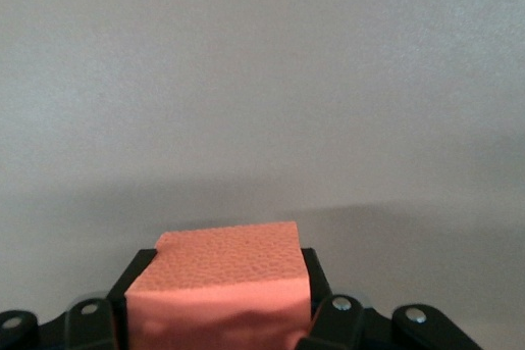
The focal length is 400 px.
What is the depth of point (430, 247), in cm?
24.4
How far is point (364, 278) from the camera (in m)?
0.251
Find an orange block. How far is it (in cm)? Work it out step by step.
Position in the image: (222, 294)
Edges: (126, 292), (309, 292)
Span in pixels = 309 − 126 = 183 px
True span ≈ 5.8 cm
Depth = focal length × true span ÷ span in pixels = 400 × 5.8 ÷ 183 = 12.7 cm
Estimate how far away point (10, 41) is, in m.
0.291
